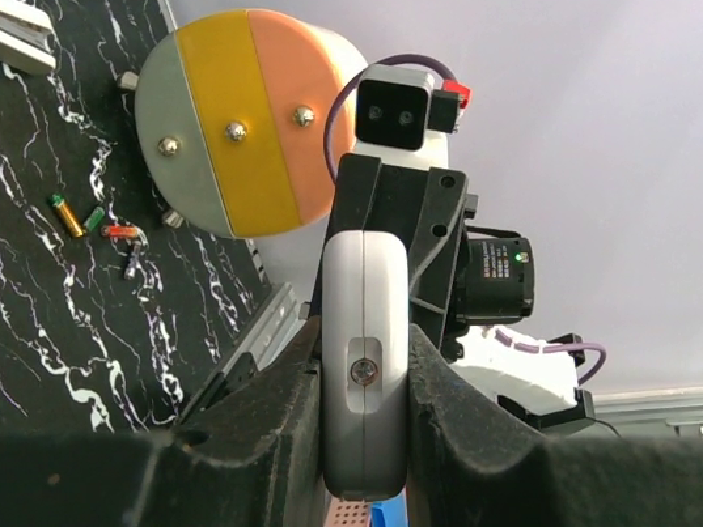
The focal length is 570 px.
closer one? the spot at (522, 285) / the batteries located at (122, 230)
The spot at (522, 285).
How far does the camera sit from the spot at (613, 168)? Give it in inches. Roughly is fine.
Roughly 29 in.
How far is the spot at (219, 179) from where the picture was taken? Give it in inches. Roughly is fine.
Roughly 24 in.
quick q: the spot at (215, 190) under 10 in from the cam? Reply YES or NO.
NO.
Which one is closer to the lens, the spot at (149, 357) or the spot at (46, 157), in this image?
The spot at (46, 157).
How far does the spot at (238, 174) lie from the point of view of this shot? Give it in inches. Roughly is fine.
Roughly 24 in.
